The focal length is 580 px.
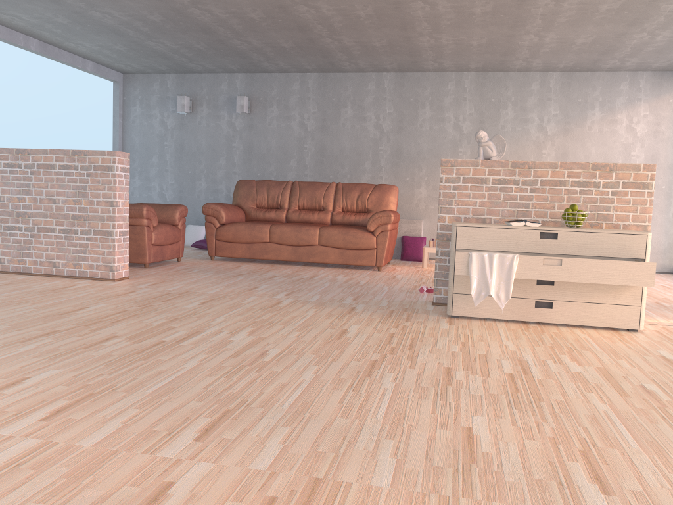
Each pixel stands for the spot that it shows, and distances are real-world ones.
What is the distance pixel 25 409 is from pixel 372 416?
1.14 metres

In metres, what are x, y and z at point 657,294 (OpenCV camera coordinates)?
(2.91, 0.38, 5.29)

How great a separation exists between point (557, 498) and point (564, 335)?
82.6 inches

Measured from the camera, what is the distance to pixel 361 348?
2.88 meters

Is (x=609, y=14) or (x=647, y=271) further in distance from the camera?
(x=609, y=14)

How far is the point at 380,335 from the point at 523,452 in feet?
4.98

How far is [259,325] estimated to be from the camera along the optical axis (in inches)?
131

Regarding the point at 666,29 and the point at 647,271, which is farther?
the point at 666,29

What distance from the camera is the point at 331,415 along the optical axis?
6.43ft

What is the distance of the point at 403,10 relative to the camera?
529 cm

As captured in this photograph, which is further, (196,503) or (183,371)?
(183,371)

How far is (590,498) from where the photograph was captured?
1.46 metres

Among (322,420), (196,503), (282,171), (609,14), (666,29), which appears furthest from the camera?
(282,171)

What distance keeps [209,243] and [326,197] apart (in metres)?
1.48

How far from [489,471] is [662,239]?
677 cm

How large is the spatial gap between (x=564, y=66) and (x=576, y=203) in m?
3.78

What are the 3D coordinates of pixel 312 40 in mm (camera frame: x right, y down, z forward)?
(-262, -2319, 6375)

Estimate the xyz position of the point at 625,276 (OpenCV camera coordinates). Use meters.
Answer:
(1.66, 0.14, 3.34)

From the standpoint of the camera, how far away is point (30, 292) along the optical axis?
410 centimetres

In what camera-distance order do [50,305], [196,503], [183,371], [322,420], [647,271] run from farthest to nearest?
1. [50,305]
2. [647,271]
3. [183,371]
4. [322,420]
5. [196,503]

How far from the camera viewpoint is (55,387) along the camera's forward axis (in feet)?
6.98

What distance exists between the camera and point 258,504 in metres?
1.37

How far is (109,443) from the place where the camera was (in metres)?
1.67
